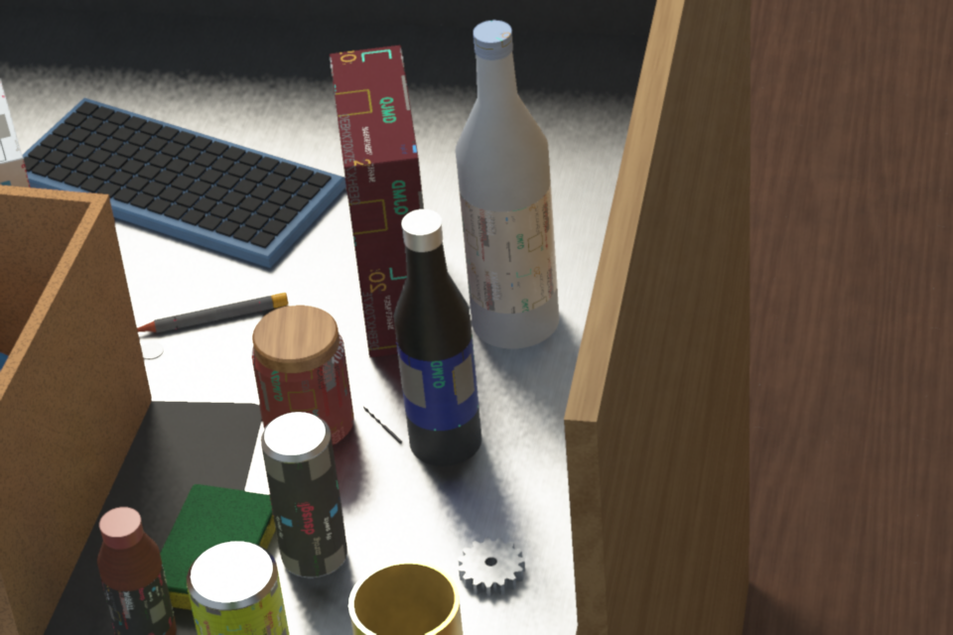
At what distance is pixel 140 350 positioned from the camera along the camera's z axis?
6.756 feet

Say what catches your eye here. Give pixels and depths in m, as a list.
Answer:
- bottle (133, 576): 1.827 m

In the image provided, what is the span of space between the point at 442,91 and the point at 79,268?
0.592 meters

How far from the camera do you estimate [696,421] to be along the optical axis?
84.74 inches

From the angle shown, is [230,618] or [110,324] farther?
[110,324]

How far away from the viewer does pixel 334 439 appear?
2.033 meters

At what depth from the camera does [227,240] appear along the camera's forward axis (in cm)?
223.3

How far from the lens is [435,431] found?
6.534 feet

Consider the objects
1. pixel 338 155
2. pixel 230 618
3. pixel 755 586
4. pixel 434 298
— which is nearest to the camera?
pixel 230 618

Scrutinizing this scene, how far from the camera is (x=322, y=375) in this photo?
6.511ft

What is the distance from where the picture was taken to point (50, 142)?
7.737 feet

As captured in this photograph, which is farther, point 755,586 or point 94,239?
point 755,586

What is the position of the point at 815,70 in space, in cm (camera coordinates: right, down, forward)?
(50.9, -37.0, 373.5)

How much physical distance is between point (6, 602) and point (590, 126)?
0.787 m

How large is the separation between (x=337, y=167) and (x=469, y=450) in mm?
416

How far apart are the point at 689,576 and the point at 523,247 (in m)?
0.351

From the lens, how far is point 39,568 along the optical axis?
6.186 feet

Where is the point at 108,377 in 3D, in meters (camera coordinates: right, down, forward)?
(-0.295, 0.048, 1.992)
